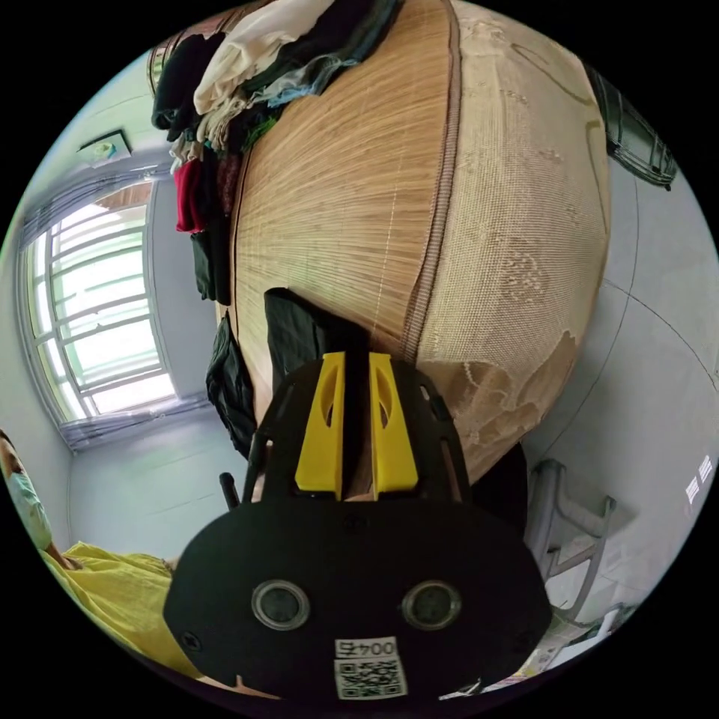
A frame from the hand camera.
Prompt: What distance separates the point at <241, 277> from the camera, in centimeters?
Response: 57.8 centimeters from the camera.

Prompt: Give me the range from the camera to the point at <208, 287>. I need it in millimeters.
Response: It's roughly 730 millimeters from the lens.

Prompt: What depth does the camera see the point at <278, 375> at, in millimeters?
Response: It's 372 millimeters away.

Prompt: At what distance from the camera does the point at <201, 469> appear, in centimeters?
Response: That's 172.6 centimeters.

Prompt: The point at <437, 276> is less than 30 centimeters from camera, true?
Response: Yep

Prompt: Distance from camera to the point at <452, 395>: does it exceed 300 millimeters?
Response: Nope

